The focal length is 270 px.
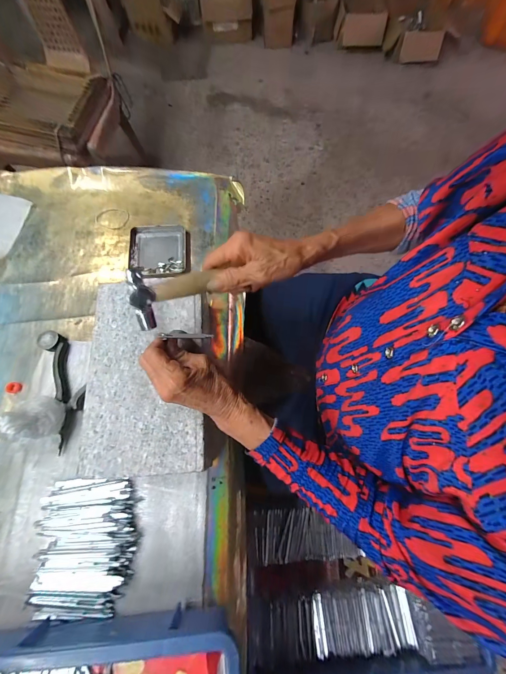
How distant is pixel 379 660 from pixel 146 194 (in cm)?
97.2

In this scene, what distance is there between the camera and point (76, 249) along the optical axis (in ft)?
1.589

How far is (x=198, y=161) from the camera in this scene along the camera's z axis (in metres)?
1.294

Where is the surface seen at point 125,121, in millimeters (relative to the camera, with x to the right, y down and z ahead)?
(-498, -844, 1053)

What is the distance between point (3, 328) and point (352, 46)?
2.239 meters

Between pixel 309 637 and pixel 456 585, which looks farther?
pixel 309 637

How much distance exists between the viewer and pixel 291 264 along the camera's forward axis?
0.280 m

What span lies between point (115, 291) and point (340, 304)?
14.01 inches

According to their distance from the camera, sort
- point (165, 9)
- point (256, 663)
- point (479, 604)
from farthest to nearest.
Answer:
1. point (165, 9)
2. point (256, 663)
3. point (479, 604)

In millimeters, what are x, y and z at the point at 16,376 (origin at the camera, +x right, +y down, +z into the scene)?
(-361, 60, 410)

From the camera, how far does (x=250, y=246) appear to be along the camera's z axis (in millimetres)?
273

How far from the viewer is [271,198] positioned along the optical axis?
47.97 inches

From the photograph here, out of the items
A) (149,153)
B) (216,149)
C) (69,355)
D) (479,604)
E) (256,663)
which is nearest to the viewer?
(479,604)

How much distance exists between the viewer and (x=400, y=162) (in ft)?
4.271

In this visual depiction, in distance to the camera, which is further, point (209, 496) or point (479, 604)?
point (209, 496)

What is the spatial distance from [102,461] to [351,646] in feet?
1.934

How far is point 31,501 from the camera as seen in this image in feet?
1.159

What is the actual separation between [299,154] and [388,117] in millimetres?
460

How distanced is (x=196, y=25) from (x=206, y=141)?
4.020 feet

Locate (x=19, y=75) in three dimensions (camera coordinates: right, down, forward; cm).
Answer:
(-77.8, -87.2, 89.6)

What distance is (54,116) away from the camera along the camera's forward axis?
1.003m

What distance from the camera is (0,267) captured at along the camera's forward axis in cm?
47.1

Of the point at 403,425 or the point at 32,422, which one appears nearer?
the point at 403,425
